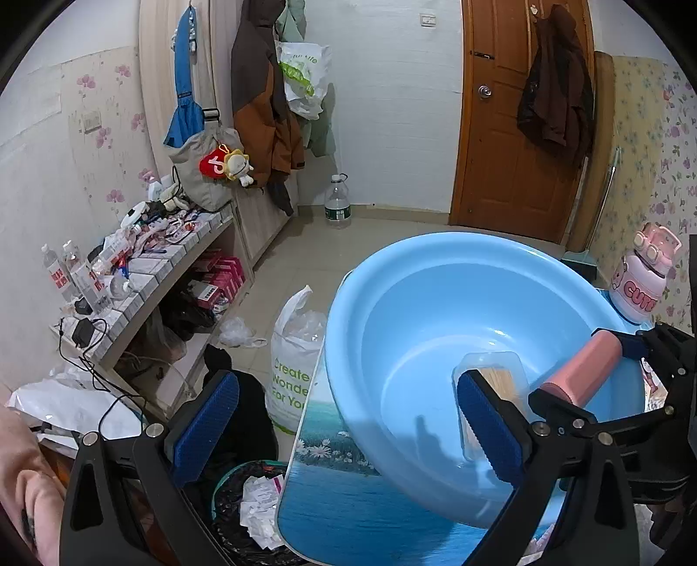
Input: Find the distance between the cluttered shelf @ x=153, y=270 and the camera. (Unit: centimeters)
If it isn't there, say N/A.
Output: 62.7 cm from the camera.
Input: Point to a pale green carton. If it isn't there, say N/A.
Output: N/A
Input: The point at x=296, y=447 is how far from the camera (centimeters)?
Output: 18.9 cm or so.
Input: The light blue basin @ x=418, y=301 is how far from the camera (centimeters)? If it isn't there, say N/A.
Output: It's 24.9 cm away.
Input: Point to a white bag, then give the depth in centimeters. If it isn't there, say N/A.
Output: x=292, y=375, 63.7 cm
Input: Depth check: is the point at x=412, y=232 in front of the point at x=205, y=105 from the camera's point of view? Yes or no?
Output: no
